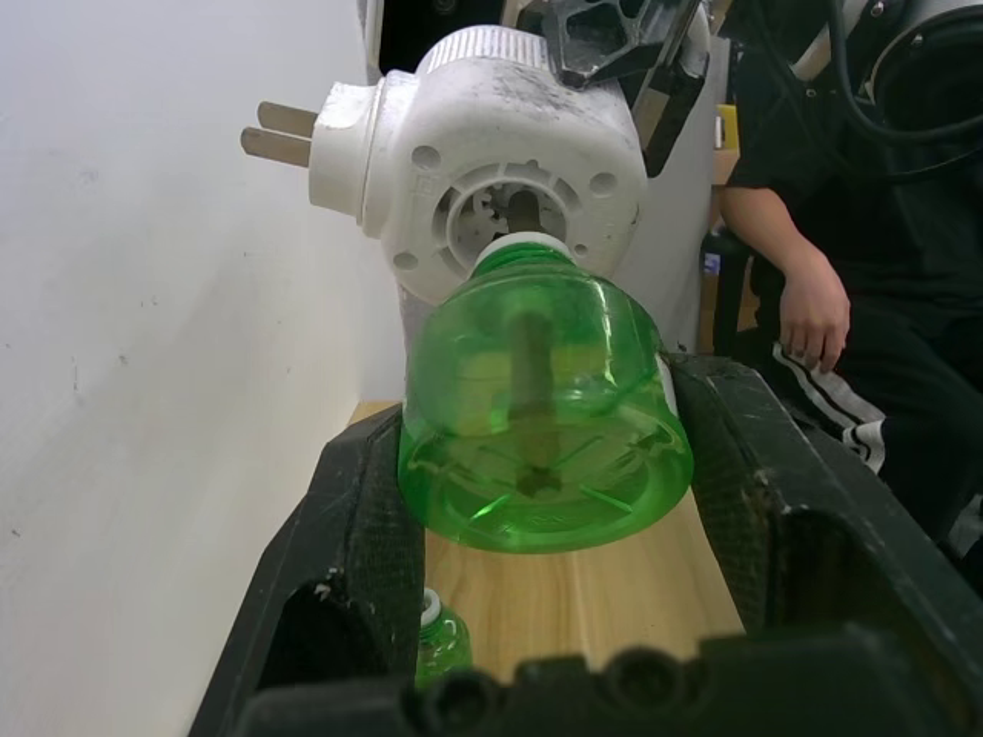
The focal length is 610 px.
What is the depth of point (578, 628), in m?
0.312
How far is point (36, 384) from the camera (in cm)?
24.2
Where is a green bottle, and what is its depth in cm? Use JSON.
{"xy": [544, 444], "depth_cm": 7.9}
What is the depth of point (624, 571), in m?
0.347
